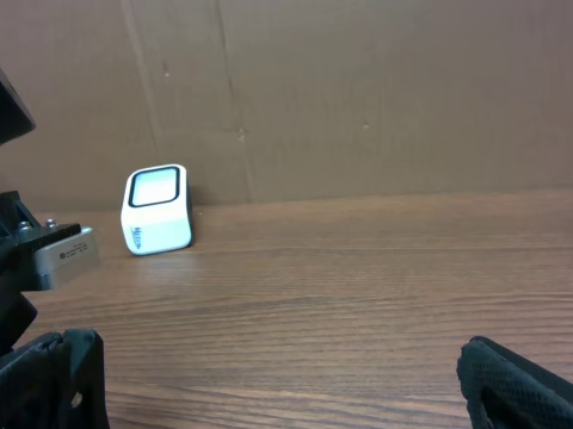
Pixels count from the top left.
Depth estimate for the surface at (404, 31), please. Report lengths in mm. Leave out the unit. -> 515
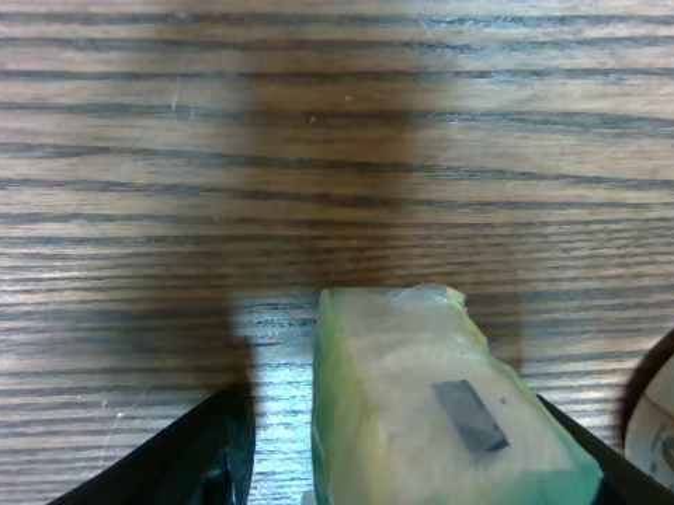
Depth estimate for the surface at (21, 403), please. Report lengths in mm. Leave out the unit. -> 98
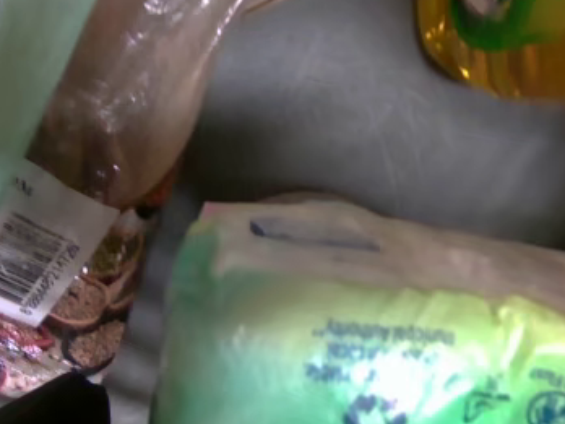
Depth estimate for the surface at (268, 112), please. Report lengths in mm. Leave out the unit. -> 147
